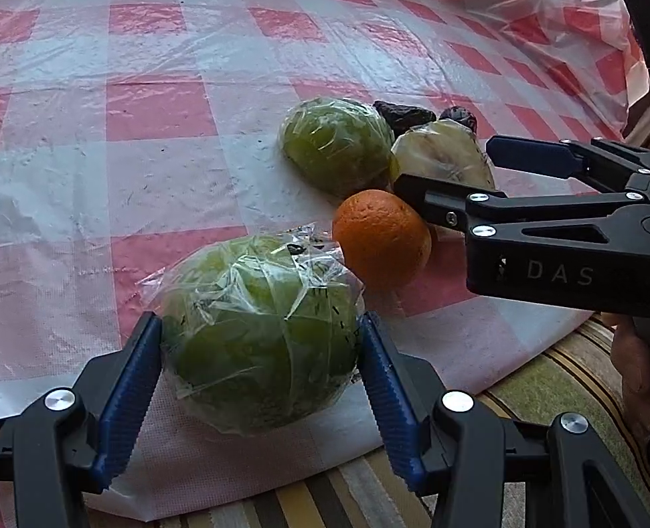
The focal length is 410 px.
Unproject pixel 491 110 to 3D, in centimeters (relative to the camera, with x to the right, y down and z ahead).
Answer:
(15.3, -13.1, 33.0)

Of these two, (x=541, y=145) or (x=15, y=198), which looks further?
(x=541, y=145)

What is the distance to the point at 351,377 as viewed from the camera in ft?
0.375

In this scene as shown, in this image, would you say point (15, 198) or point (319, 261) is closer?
point (319, 261)

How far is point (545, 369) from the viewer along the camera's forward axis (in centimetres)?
18.4

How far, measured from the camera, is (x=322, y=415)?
13.9 cm

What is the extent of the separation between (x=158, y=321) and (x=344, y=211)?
0.279ft

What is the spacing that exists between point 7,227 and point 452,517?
174mm

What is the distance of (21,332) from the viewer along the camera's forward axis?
114 millimetres

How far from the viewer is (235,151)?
19.4 centimetres

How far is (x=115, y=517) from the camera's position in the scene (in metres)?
0.099

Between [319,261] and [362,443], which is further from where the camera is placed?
[362,443]

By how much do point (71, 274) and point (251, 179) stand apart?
3.65 inches

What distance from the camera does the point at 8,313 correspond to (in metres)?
0.115

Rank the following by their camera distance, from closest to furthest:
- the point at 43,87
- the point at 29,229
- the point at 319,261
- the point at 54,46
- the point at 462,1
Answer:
the point at 319,261
the point at 29,229
the point at 43,87
the point at 54,46
the point at 462,1

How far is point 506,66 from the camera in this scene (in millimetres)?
432

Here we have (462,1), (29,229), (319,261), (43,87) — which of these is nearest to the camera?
(319,261)

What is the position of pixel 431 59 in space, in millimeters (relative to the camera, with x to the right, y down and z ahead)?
(107, -188, 347)

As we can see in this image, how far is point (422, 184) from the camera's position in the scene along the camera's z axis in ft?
0.547

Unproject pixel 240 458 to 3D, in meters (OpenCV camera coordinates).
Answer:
(-0.025, 0.064, 0.122)

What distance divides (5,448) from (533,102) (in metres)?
0.497

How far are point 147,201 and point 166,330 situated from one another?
0.257ft

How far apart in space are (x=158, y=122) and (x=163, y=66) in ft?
0.180
